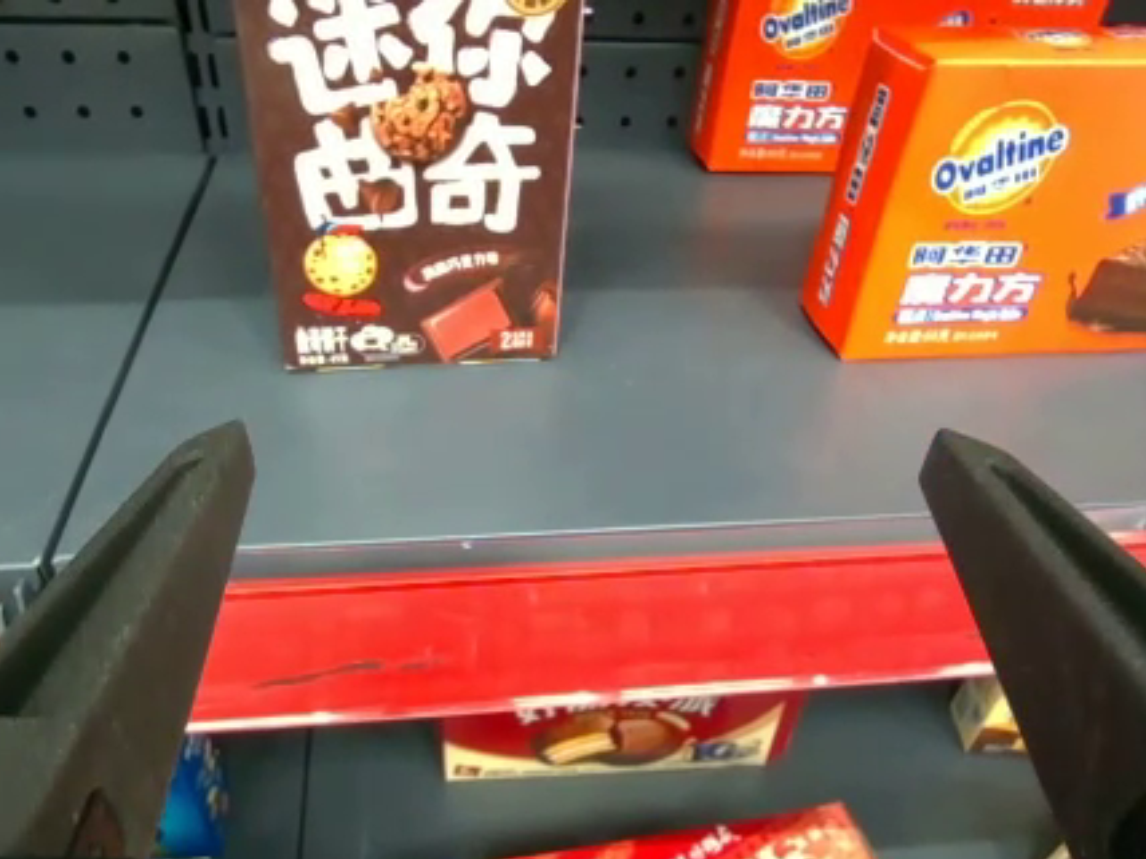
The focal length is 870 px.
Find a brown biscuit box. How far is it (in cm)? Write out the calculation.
Location: (408, 172)
Edge pixels: (261, 185), (568, 185)
Span in the image = 568 − 261 = 307 px
True span ≈ 9.5 cm
Depth = focal length × true span / span in the image = 870 × 9.5 / 307 = 26.9 cm
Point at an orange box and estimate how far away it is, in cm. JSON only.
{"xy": [1058, 188], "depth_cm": 28.2}
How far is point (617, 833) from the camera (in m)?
0.626
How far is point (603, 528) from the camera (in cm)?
24.1
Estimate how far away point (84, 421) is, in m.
0.269
